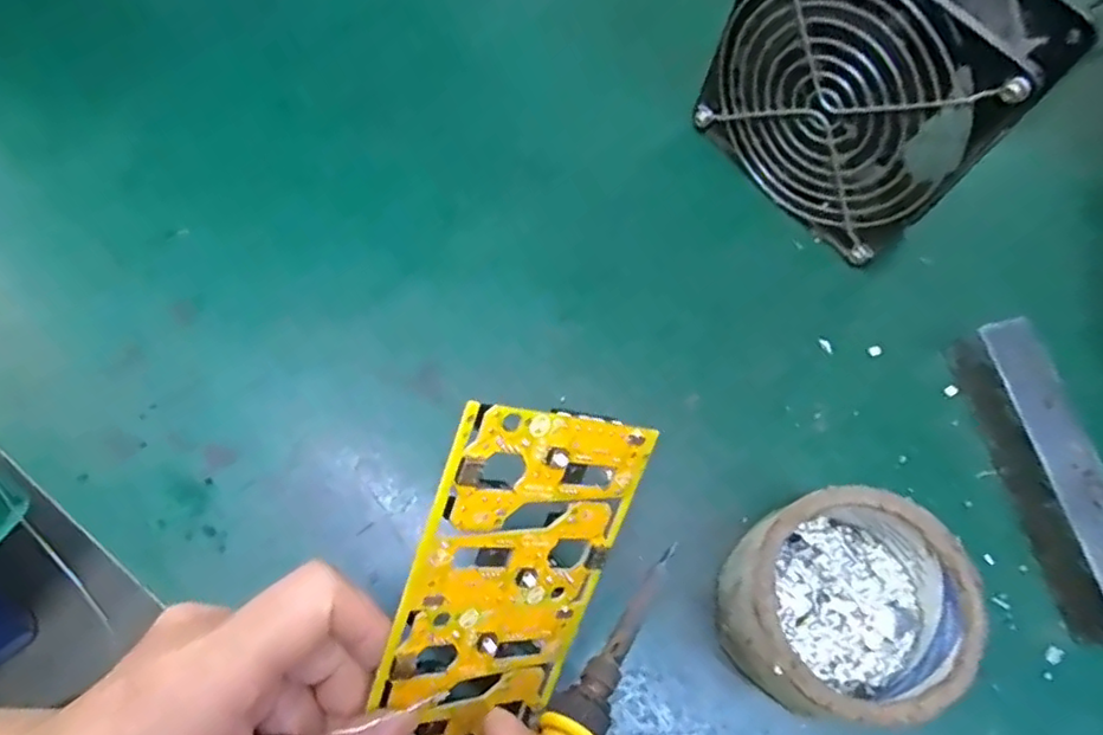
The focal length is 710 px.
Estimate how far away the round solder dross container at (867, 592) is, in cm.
28.1
